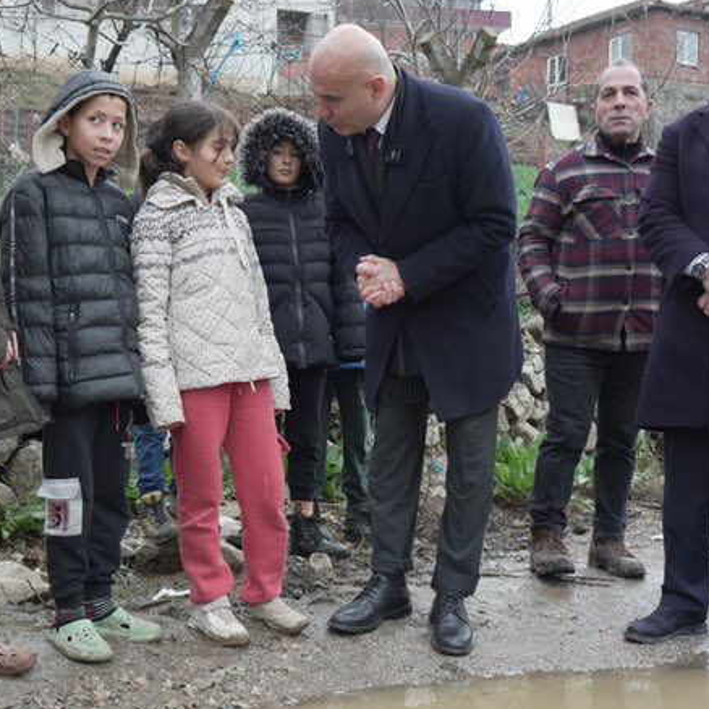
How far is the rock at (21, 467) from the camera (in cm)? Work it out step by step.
Edges: (25, 443), (25, 501)
Physical size ≈ 26.7 cm
Size in pixels = 501 - 443 = 58 px
Focal length ≈ 1270 px
Depth = focal length × physical size / size in pixels = 1270 × 26.7 / 58 = 584.6 cm
